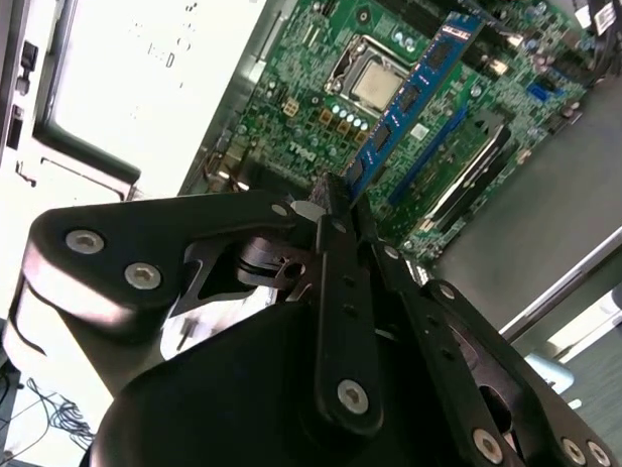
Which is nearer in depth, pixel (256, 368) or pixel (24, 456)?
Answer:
Pixel (256, 368)
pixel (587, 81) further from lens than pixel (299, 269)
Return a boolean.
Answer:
True
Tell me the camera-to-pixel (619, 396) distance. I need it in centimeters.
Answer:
199.1 centimeters
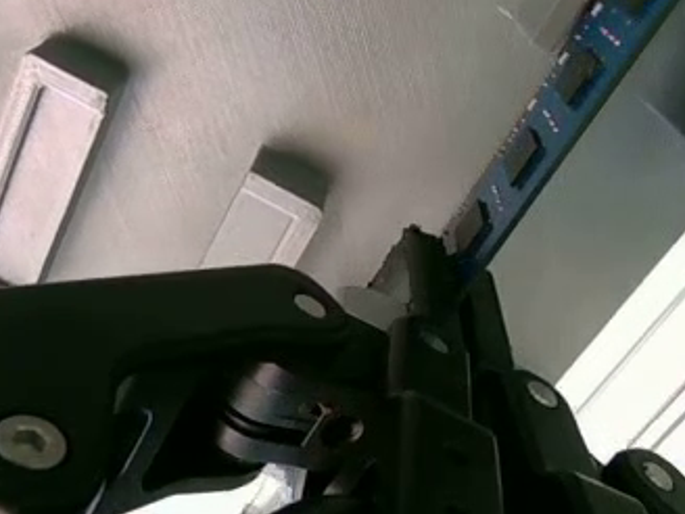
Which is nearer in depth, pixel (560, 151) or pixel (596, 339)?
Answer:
Pixel (560, 151)
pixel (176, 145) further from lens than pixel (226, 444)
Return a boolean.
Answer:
True
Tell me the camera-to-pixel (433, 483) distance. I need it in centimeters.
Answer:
8.7 centimeters
